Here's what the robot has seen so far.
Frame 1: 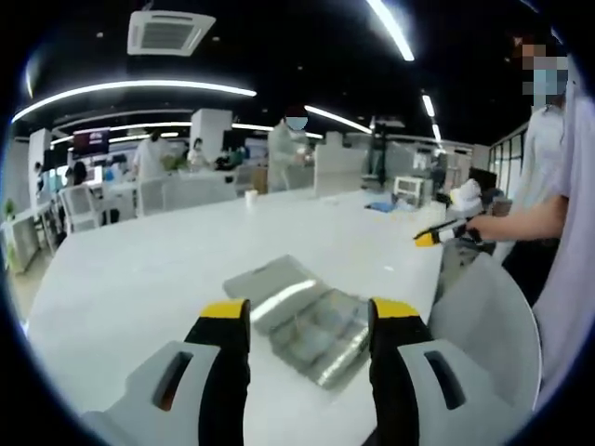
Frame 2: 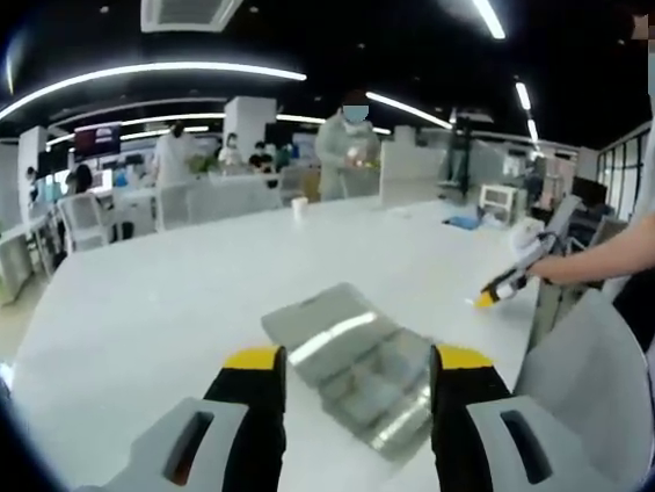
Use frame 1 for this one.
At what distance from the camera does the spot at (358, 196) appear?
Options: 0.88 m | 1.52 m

1.52 m

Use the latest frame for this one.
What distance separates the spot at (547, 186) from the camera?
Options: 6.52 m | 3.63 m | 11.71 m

3.63 m

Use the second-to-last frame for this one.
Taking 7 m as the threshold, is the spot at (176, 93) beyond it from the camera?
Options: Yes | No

No

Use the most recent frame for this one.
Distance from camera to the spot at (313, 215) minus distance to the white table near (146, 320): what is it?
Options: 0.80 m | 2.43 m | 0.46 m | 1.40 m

0.80 m

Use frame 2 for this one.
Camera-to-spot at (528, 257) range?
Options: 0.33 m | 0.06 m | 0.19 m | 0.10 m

0.33 m

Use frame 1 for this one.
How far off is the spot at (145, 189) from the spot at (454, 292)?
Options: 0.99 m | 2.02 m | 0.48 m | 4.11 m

2.02 m

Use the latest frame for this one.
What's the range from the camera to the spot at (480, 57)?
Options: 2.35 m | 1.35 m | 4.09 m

2.35 m

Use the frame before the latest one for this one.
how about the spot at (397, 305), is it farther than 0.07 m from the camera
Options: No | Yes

Yes

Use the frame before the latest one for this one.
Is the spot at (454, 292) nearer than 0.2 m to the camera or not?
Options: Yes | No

No

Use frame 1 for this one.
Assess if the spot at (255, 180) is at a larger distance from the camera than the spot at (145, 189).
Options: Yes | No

Yes

